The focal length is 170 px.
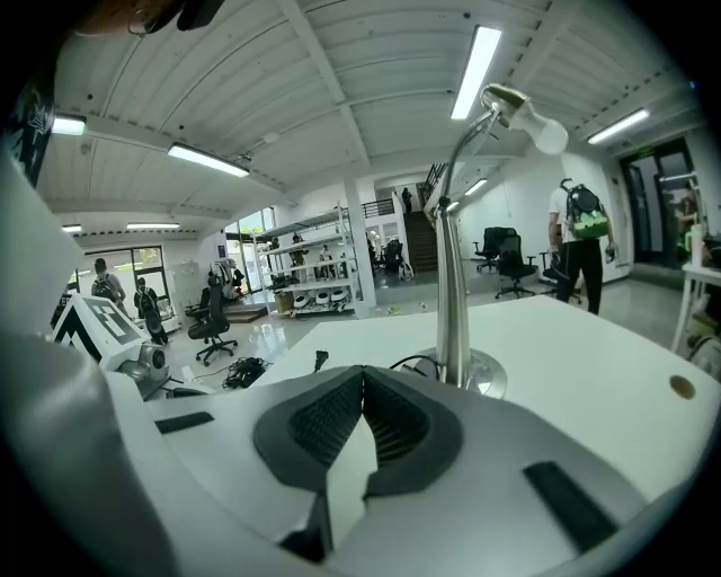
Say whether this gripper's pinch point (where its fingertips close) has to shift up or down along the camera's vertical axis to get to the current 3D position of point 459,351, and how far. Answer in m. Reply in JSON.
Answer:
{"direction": "down", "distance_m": 0.024}

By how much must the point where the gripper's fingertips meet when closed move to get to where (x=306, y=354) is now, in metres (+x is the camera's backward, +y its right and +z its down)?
(-0.274, -0.126, 0.113)

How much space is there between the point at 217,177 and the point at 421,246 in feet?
16.361

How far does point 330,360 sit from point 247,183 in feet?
12.606

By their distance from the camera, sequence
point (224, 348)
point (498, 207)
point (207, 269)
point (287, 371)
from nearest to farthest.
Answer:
point (287, 371) → point (224, 348) → point (498, 207) → point (207, 269)

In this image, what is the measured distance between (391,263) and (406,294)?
148.6cm

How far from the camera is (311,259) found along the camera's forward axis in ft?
11.631

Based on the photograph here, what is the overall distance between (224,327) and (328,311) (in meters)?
1.810

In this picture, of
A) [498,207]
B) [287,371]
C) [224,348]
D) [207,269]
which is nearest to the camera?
[287,371]

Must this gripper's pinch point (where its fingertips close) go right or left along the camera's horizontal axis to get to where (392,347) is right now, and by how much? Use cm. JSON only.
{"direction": "right", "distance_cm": 7.2}

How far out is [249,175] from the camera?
234.2 cm

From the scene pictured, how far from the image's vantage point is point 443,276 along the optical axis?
0.180 m

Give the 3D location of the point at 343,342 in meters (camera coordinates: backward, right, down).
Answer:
(-0.417, -0.049, 0.144)

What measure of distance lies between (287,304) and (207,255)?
342.9cm

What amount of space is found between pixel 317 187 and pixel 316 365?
11.744ft

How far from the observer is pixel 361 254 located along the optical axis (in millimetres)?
3171

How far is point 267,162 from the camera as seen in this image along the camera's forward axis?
90.07 inches

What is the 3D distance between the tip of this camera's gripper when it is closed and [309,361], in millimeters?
290

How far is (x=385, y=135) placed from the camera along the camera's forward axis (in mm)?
2156

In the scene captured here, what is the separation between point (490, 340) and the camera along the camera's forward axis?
0.948 ft

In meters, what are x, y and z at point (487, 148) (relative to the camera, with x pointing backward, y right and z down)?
(-2.200, 2.309, -2.540)

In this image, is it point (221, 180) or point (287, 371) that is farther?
point (221, 180)

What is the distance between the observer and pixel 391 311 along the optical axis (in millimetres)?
2872

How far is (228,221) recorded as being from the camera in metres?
3.661

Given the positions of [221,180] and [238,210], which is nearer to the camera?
[221,180]

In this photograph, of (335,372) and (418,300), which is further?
(418,300)

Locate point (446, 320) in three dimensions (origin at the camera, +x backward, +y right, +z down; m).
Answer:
(-0.180, 0.096, 0.041)
